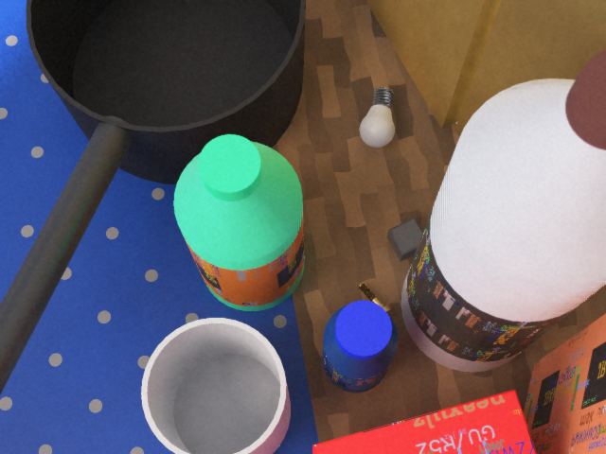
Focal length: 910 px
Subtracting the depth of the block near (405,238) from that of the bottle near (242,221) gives -12.6 cm.
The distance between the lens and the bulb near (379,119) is 60.6 cm.
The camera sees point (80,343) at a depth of 58.8 cm.
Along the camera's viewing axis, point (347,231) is 60.7 cm out.
